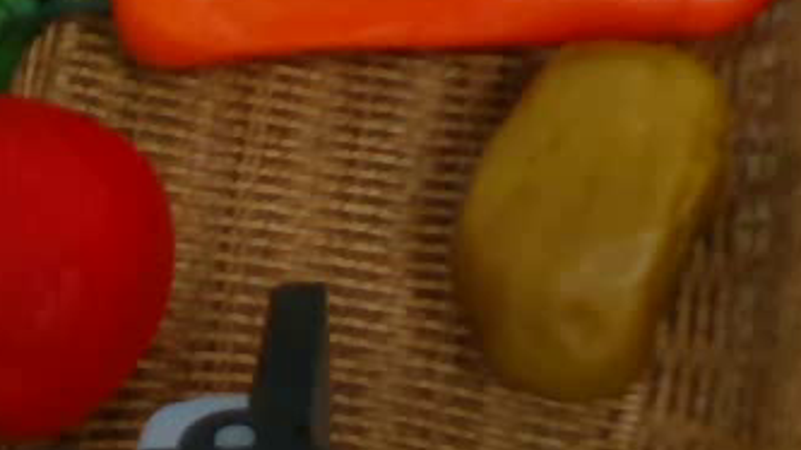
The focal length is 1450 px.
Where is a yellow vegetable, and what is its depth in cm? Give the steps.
Pixel: (595, 181)
Edges: (515, 386), (650, 46)
Span in the image = √((650 − 515)² + (386 − 46)²) = 366 px
Actual span ≈ 9.1 cm
Distance = focal length × actual span / span in the image = 1450 × 9.1 / 366 = 36.1 cm
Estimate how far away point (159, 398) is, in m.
0.381
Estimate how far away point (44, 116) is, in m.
0.353
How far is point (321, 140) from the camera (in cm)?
40.6
